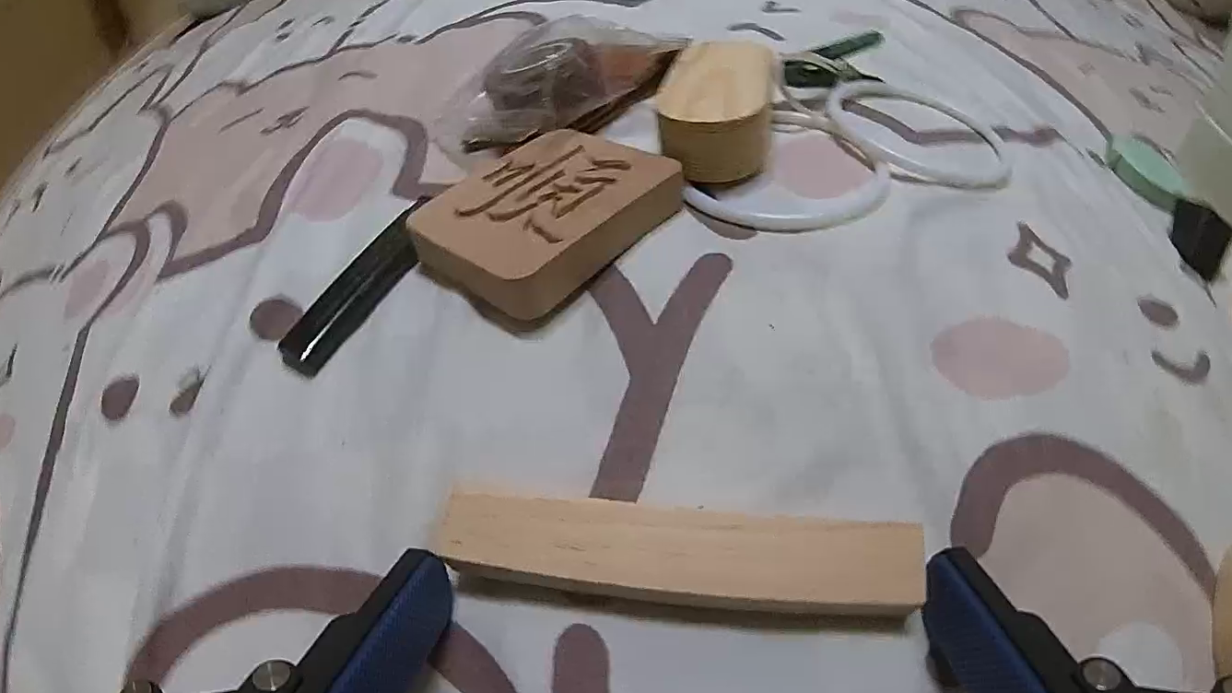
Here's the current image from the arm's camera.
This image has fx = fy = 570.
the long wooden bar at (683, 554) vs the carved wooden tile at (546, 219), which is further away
the carved wooden tile
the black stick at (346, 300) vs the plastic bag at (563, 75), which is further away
the plastic bag
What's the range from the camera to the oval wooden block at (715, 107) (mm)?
roughly 173 millimeters
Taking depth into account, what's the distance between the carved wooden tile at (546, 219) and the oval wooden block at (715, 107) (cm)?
roughly 7.0 centimeters
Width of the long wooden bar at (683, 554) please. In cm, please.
roughly 1.9 centimeters
